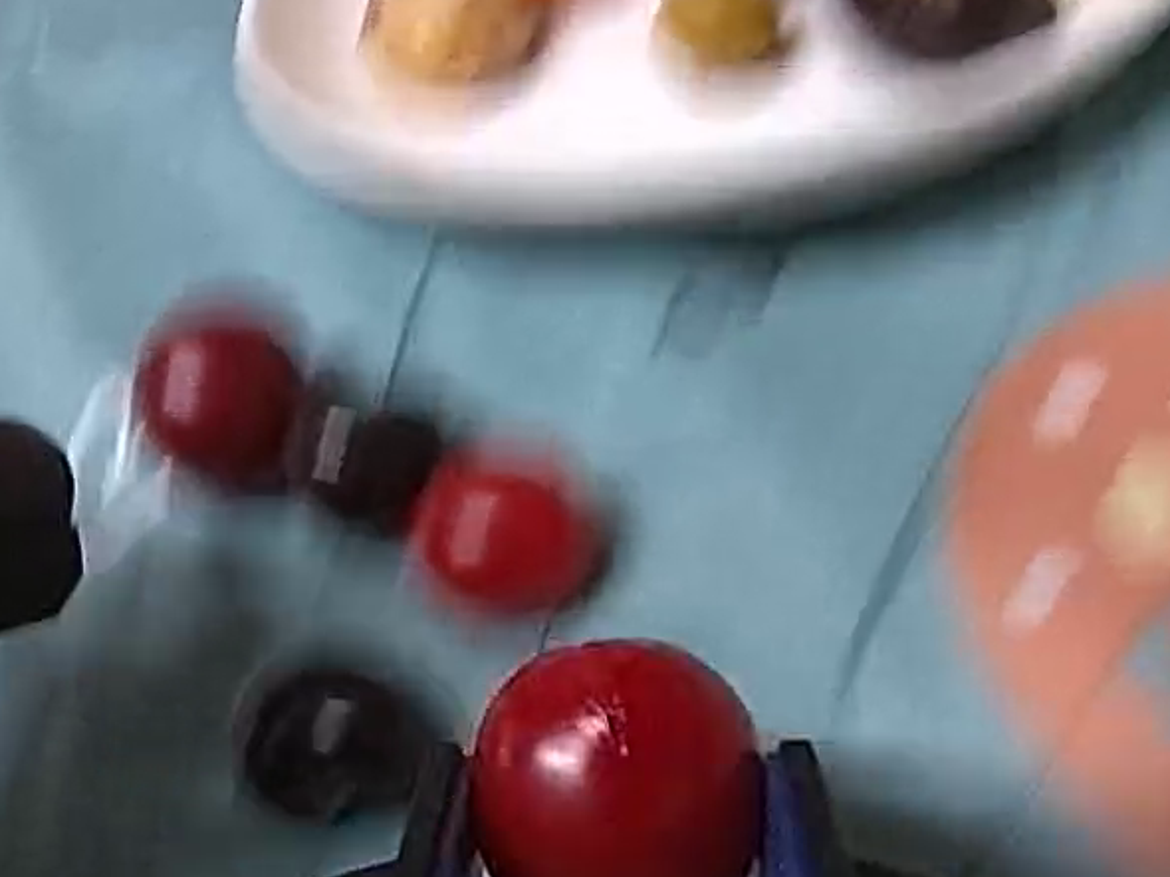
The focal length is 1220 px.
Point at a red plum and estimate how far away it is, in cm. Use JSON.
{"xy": [617, 796], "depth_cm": 10.9}
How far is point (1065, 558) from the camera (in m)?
0.17
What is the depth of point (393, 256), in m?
0.26
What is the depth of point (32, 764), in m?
0.22
